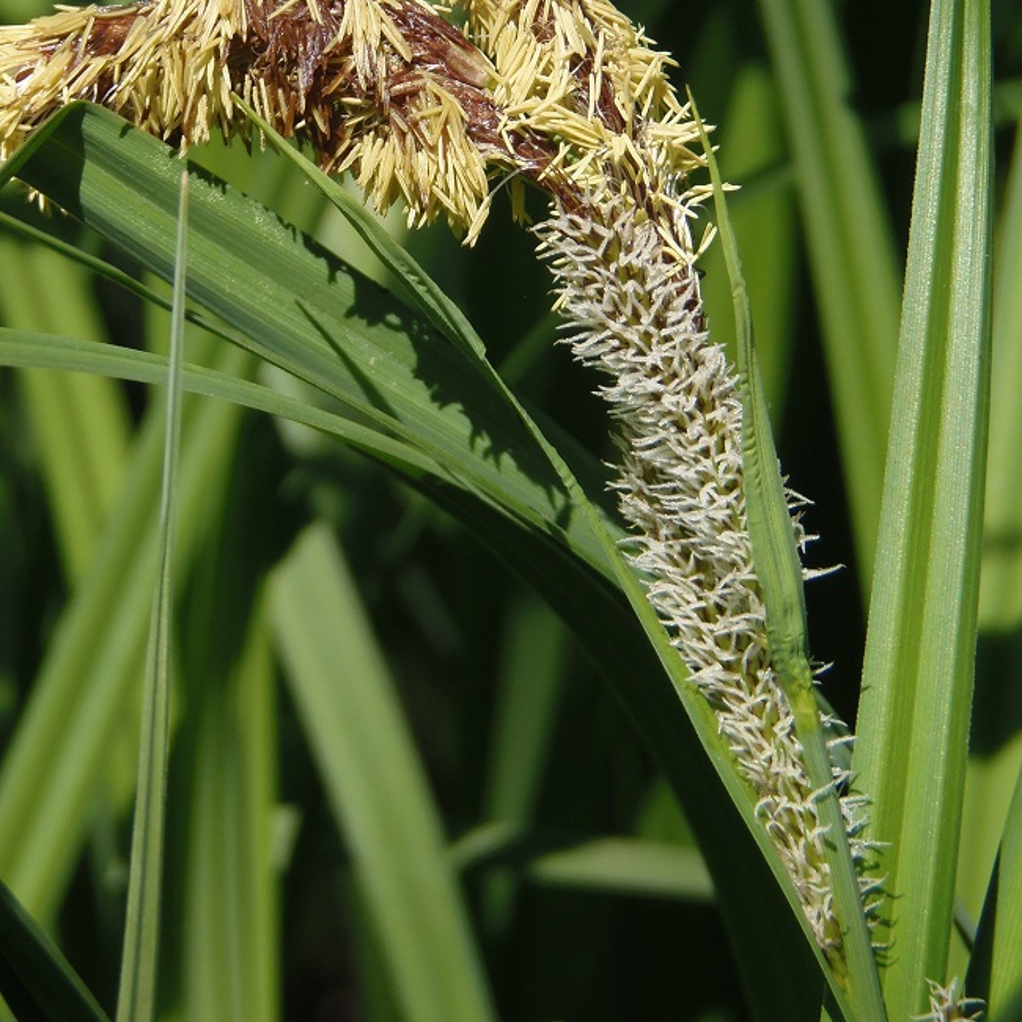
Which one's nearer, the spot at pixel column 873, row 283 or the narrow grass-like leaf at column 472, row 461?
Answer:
The narrow grass-like leaf at column 472, row 461
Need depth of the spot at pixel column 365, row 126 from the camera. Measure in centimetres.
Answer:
12.5cm
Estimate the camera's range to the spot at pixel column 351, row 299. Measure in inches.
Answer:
5.3in
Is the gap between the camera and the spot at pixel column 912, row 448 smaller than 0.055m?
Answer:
No
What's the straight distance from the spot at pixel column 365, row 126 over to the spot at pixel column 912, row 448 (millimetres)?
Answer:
43mm
